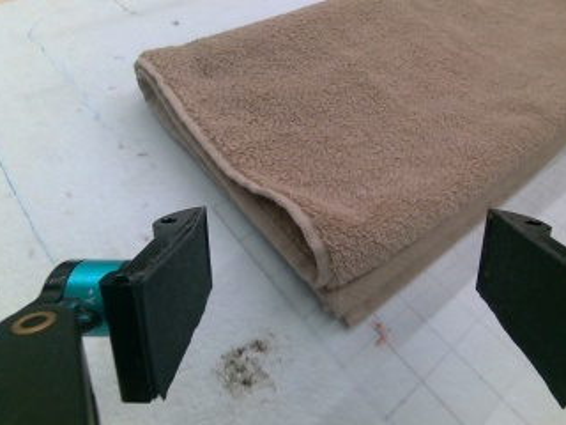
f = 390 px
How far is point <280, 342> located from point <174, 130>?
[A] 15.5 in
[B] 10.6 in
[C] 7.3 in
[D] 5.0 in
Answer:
D
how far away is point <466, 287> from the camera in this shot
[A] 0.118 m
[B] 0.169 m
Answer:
B
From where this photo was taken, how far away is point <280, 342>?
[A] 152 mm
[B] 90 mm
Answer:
A
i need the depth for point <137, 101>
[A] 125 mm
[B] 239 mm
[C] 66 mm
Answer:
B
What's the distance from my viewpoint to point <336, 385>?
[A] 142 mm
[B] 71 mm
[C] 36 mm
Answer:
A
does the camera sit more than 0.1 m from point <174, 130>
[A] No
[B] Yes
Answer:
B
